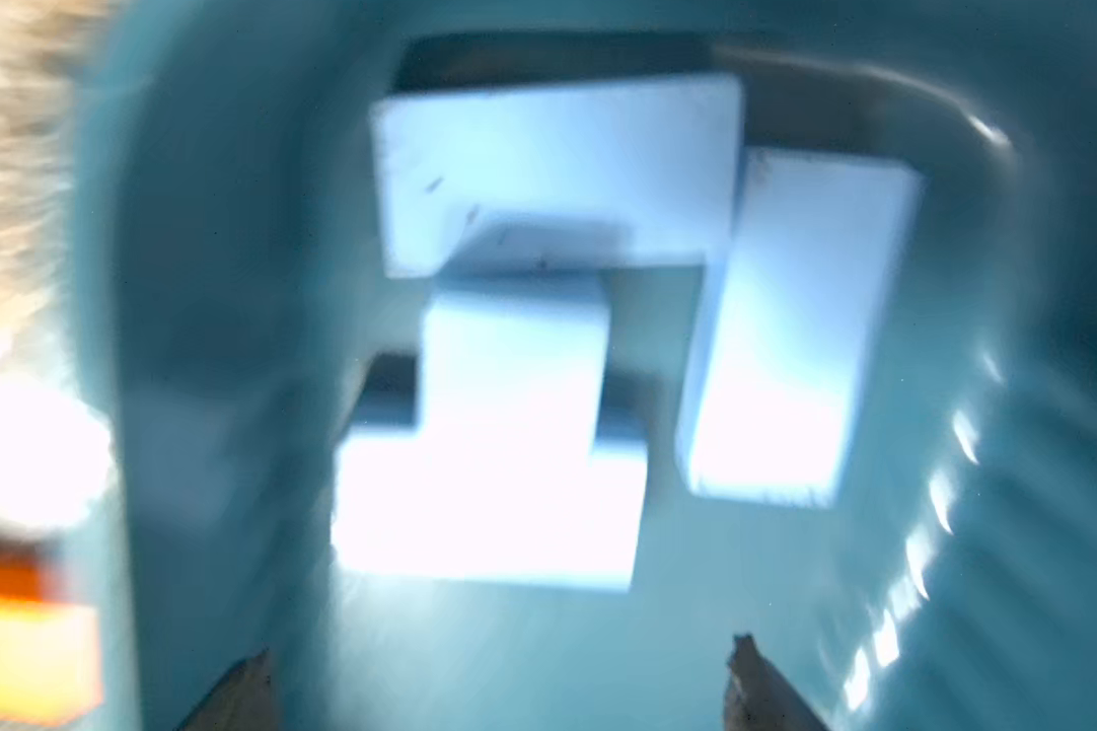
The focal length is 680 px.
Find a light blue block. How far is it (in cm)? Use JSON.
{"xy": [588, 172], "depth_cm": 11.7}
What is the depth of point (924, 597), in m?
0.151
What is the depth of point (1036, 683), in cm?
12.4
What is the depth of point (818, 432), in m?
0.131
